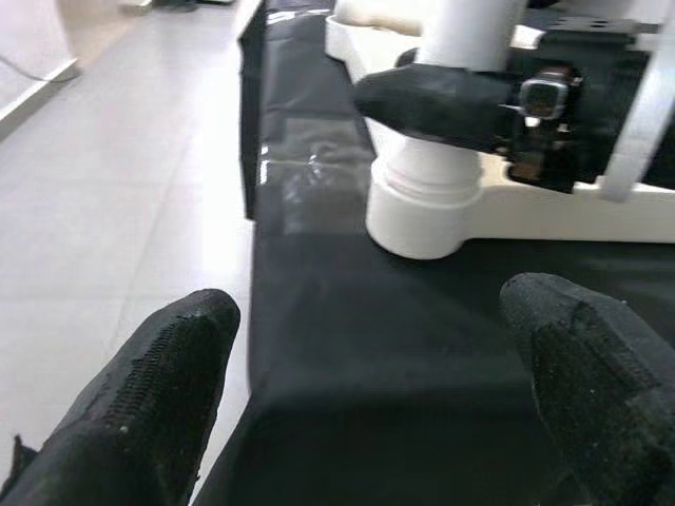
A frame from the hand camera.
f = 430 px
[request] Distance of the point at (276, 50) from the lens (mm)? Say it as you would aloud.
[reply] Four hundred forty-seven millimetres
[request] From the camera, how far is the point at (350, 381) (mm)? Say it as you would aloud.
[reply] One hundred fifty-nine millimetres
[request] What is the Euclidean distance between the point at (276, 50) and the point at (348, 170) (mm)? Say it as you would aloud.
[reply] Two hundred forty-seven millimetres
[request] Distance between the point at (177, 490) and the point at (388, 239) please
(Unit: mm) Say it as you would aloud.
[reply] One hundred fifty-eight millimetres
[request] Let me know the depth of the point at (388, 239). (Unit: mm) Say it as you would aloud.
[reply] Two hundred ten millimetres
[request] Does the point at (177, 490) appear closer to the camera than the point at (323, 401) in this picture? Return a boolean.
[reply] True
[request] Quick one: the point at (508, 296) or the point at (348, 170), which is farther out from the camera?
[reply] The point at (348, 170)
